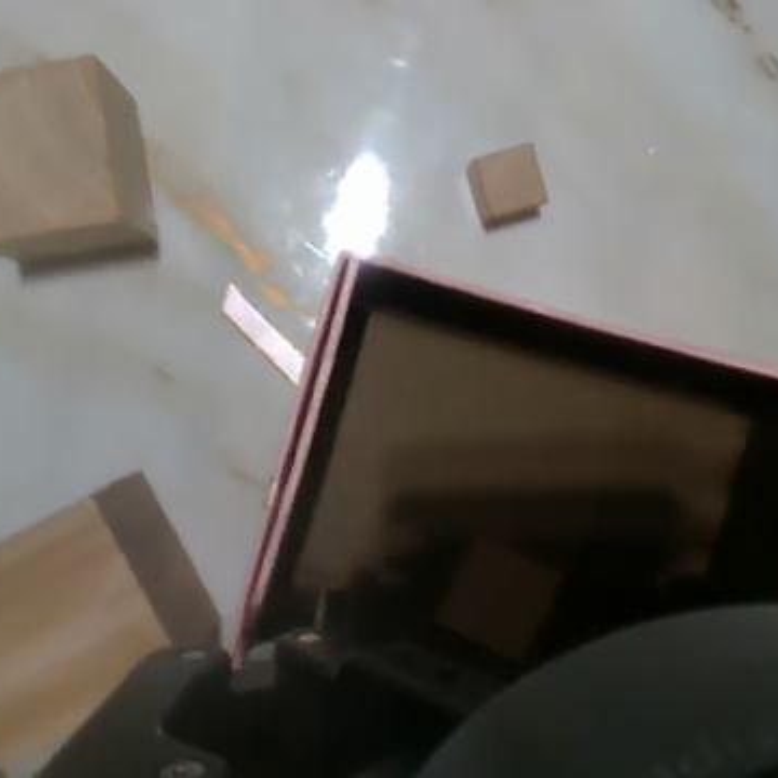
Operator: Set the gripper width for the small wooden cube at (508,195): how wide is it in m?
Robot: Around 0.021 metres
